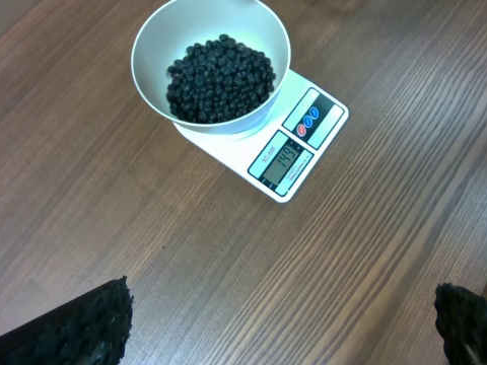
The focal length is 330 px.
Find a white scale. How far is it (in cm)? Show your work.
Location: (273, 153)
Edge pixels: (230, 167), (296, 73)
Size in the image = √((296 - 230)² + (167 - 73)²) = 115 px
Physical size ≈ 15.2 cm
Distance from the camera = focal length · physical size / size in the image = 330 · 15.2 / 115 = 43.6 cm
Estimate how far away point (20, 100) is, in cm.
44.1
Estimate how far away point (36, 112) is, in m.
0.437
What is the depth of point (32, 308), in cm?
37.7
